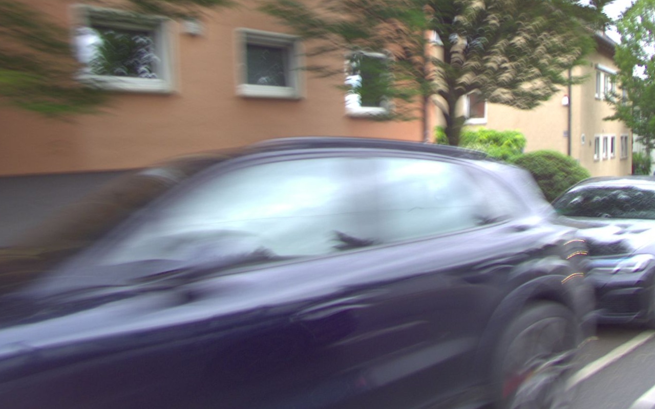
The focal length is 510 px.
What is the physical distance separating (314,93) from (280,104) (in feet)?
2.77

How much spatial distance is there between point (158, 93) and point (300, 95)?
2783 millimetres

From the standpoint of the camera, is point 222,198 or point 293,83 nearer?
point 222,198

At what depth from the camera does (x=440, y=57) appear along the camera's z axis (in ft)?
21.7

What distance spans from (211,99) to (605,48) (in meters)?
20.0

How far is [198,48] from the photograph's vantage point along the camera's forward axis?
8.65m

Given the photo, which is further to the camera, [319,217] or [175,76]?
[175,76]

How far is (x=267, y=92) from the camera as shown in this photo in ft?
31.8

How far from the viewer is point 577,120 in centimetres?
2034

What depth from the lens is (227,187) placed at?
2.11 meters

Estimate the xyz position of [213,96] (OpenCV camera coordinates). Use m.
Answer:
(-1.96, -1.81, 8.89)

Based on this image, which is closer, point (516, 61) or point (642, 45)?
point (516, 61)

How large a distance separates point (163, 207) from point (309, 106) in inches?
331

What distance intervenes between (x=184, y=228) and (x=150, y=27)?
73.2 inches

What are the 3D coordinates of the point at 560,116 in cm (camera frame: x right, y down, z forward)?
(954, -345, 1998)

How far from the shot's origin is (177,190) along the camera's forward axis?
6.94 ft

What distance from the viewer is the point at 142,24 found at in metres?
4.42

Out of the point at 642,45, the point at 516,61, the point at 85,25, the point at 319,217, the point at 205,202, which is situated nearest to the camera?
the point at 205,202

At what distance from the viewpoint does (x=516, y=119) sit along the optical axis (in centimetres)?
2124

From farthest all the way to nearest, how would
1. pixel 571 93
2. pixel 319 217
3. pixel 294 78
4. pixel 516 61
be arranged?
1. pixel 571 93
2. pixel 294 78
3. pixel 516 61
4. pixel 319 217

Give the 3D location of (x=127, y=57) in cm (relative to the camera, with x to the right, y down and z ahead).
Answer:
(-415, -298, 1083)

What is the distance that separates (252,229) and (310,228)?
19.9 inches

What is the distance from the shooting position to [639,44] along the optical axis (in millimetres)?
16921
